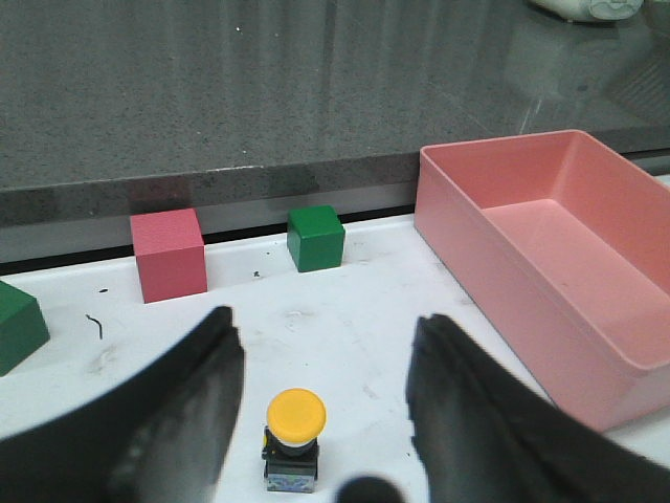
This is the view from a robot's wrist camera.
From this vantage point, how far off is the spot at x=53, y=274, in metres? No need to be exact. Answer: It's 0.50 m away.
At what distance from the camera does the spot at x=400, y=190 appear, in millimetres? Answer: It's 610 mm away.
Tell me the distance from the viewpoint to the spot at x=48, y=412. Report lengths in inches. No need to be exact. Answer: Estimated at 15 in.
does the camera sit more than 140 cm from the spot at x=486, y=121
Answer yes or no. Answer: No
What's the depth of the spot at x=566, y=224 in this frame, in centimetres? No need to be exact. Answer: Approximately 66 cm.
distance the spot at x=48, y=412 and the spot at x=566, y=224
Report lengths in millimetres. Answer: Close to 597 mm.
